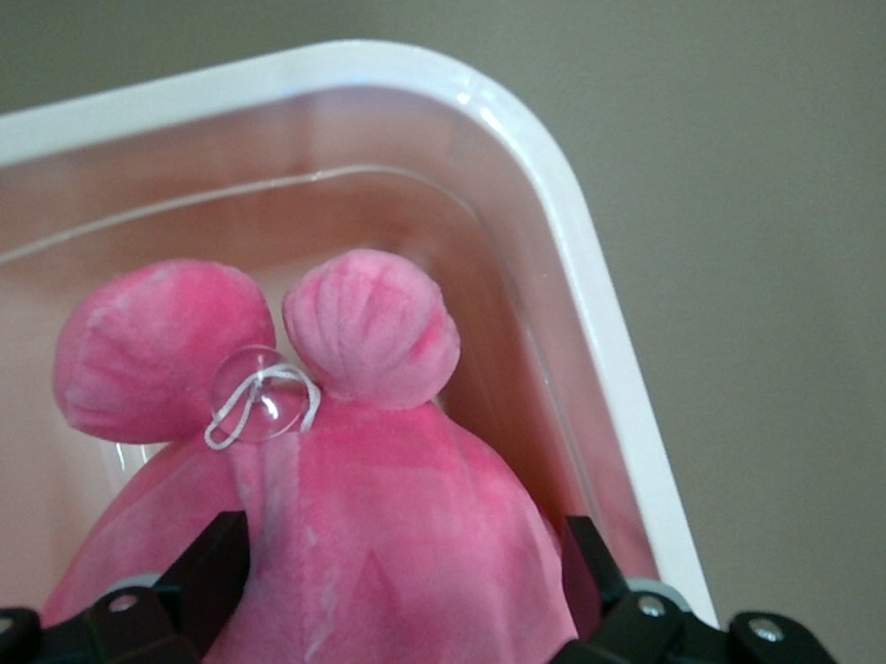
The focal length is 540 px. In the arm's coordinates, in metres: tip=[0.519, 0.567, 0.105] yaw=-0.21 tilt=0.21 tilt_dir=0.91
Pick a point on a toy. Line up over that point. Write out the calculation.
Toy: pixel (403, 569)
Spot straight below the gripper: (411, 528)
Offset right in the image ~ -0.003 m
Offset up in the image ~ -0.006 m
Image right, in the arm's axes = (cos(yaw), sin(yaw)) = (cos(-0.21), sin(-0.21)) = (0.978, -0.208)
Image up, in the arm's axes = (-sin(yaw), cos(yaw)) = (0.208, 0.978)
Move = offset right * image right + offset up * image up = -0.003 * (0.978, -0.208) + (-0.006) * (0.208, 0.978) = (-0.004, -0.005) m
Goal = tip + move = (0.519, 0.567) + (-0.004, -0.005) = (0.515, 0.562) m
Distance to move = sqrt((-0.004)**2 + (-0.005)**2) = 0.006 m
Already lined up (within 0.02 m)? 0.006 < 0.02, so yes
